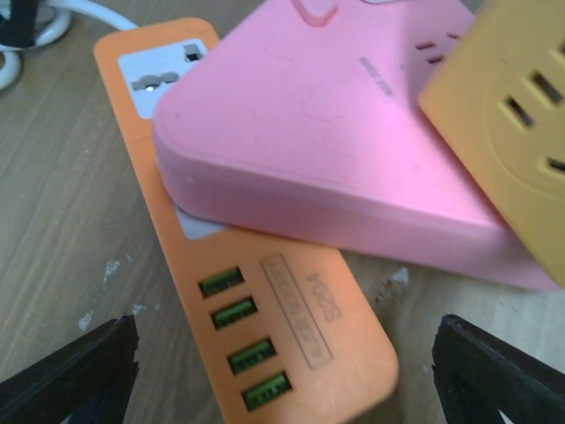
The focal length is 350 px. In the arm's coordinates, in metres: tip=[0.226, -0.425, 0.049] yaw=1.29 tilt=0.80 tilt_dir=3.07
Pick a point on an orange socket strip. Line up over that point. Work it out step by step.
Orange socket strip: at (248, 287)
Going straight down, the gripper lands at: (304, 338)
Offset right in the picture ≈ -0.008 m
Offset up in the picture ≈ 0.014 m
Picture right, in the arm's axes = (cos(yaw), sin(yaw)) = (cos(1.29), sin(1.29)) = (0.277, 0.961)
Picture up, in the arm's axes = (-sin(yaw), cos(yaw)) = (-0.961, 0.277)
Move = offset right × picture right + offset up × picture up = -0.008 × (0.277, 0.961) + 0.014 × (-0.961, 0.277) = (-0.016, -0.004) m
Goal = tip + move = (0.226, -0.425) + (-0.016, -0.004) = (0.210, -0.429) m
Distance to move = √((-0.016)² + (-0.004)²) = 0.016 m
Lined up already (within 0.02 m)? 0.016 < 0.02, so yes
